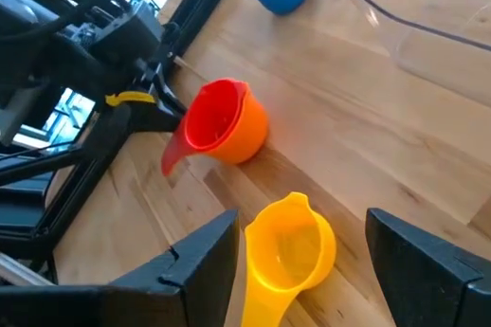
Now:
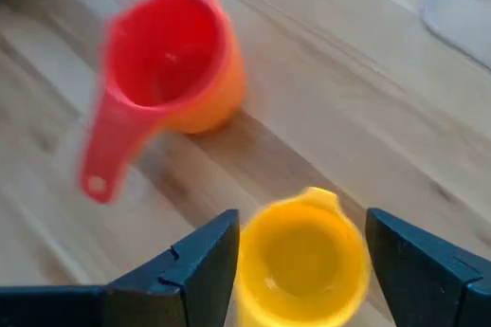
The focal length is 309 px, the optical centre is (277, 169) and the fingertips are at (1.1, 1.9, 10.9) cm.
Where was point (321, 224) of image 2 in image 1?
[306, 219]
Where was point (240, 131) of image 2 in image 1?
[265, 159]
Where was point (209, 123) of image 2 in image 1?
[245, 156]
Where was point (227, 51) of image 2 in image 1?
[242, 109]
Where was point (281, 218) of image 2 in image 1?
[274, 215]
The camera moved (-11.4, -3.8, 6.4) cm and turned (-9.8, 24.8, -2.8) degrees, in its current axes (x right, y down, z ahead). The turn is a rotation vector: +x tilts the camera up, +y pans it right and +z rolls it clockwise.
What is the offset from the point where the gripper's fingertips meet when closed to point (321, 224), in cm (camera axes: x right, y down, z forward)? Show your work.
Match in image 1: (306, 219)
Lens distortion: small
Without the rotation = (306, 219) rotated by (9.8, -24.8, 2.8) degrees = (167, 164)
Disparity in x = 167 − 321 = -154 px
Pixels from centre = 167 − 277 = -110 px
Depth = (focal length × move right − pixels from centre × move ahead) ÷ disparity = (309 × (-11.4) − (-110) × 6.4) ÷ (-154) = (-3522.6 − (-704)) ÷ (-154) = -2818.6 ÷ (-154) = 18.3 cm
Right of the camera = (x − centre x) × depth ÷ focal length = (321 − 277) × 18.3 ÷ 309 = 2.6 cm
Down from the camera = (y − centre y) × depth ÷ focal length = (224 − 169) × 18.3 ÷ 309 = 3.3 cm
Offset = (right, down, depth) − fingertips = (2.6, 3.3, 18.3) − (1.1, 1.9, 10.9) = (1.5, 1.4, 7.4) cm
Would closing now pinch that exact spot? no
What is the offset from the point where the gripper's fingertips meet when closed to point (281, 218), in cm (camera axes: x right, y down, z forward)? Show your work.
Match in image 1: (274, 215)
Lens distortion: small
Without the rotation = (274, 215) rotated by (9.8, -24.8, 2.8) degrees = (130, 159)
Disparity in x = 130 − 281 = -151 px
Pixels from centre = 130 − 277 = -147 px
Depth = (focal length × move right − pixels from centre × move ahead) ÷ disparity = (309 × (-11.4) − (-147) × 6.4) ÷ (-151) = (-3522.6 − (-940.8)) ÷ (-151) = -2581.8 ÷ (-151) = 17.1 cm
Right of the camera = (x − centre x) × depth ÷ focal length = (281 − 277) × 17.1 ÷ 309 = 0.2 cm
Down from the camera = (y − centre y) × depth ÷ focal length = (218 − 169) × 17.1 ÷ 309 = 2.7 cm
Offset = (right, down, depth) − fingertips = (0.2, 2.7, 17.1) − (1.1, 1.9, 10.9) = (-0.9, 0.8, 6.2) cm
Would closing now pinch that exact spot? no
